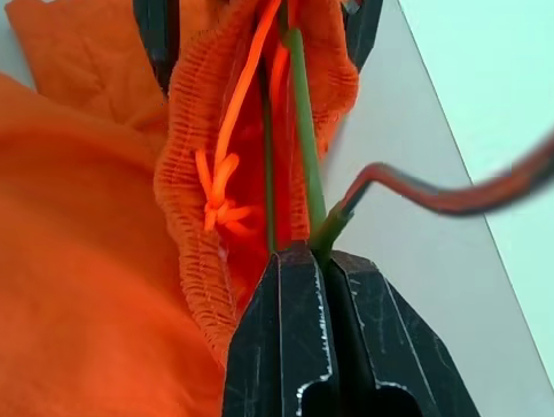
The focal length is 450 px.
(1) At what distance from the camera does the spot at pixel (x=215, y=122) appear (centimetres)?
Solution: About 15 cm
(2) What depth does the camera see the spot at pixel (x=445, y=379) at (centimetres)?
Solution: About 6 cm
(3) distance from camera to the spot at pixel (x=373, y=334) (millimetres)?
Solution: About 63 mm
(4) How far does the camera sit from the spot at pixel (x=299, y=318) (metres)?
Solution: About 0.06 m
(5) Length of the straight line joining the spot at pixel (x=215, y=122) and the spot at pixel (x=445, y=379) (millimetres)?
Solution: About 108 mm
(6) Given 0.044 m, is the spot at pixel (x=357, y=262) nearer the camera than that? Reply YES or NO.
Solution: NO
